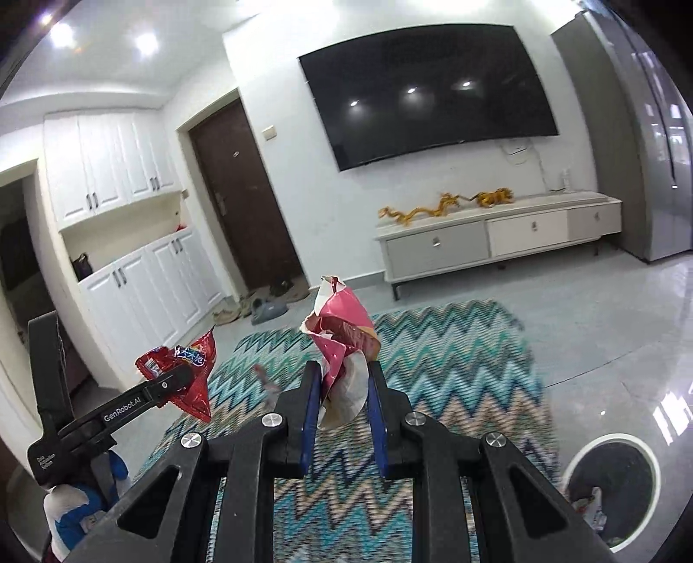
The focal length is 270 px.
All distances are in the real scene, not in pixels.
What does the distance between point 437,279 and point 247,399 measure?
1496 mm

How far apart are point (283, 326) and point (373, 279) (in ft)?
2.279

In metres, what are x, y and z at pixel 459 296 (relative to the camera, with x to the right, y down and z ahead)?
(0.655, -0.033, 1.392)

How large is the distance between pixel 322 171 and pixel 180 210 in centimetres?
168.8

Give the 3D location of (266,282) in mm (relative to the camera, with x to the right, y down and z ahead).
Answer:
(-803, -204, 2740)

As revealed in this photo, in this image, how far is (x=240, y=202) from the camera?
2385 millimetres

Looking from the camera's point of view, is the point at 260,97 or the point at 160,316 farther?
the point at 160,316

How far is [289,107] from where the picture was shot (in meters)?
1.387

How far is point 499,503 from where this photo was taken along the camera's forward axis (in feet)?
0.142

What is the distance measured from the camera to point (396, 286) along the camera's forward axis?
1572mm

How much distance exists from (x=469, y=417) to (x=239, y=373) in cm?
43.1

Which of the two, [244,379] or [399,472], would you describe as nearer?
[399,472]

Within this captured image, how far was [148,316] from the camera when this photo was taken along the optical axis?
1.676 meters

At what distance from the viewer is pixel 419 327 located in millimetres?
448

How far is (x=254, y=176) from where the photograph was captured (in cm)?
223.4

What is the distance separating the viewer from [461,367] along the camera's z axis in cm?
33.0

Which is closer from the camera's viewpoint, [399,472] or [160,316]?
[399,472]

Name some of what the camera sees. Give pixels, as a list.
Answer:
- grey tiled floor (607, 312)
